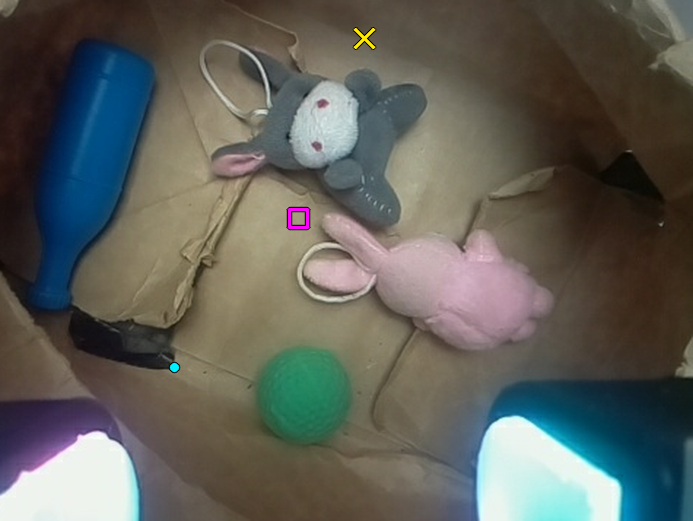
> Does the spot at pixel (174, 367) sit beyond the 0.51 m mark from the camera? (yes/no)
no
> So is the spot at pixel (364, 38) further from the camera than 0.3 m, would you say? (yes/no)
no
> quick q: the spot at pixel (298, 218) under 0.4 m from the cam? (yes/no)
yes
